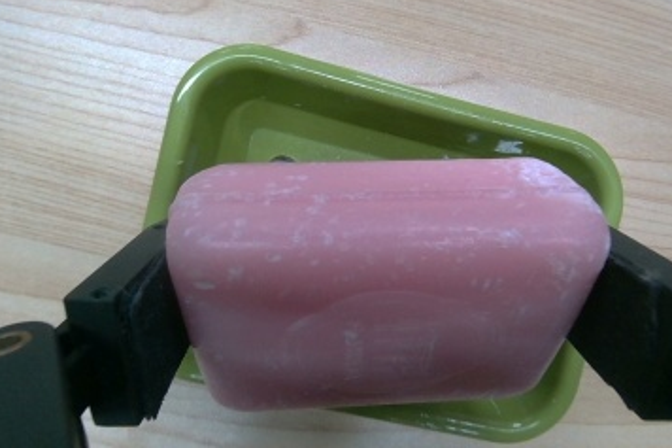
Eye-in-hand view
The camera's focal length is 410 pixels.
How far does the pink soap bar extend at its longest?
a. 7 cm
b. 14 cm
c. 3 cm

a

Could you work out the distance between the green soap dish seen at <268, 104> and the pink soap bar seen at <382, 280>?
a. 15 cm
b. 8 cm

b

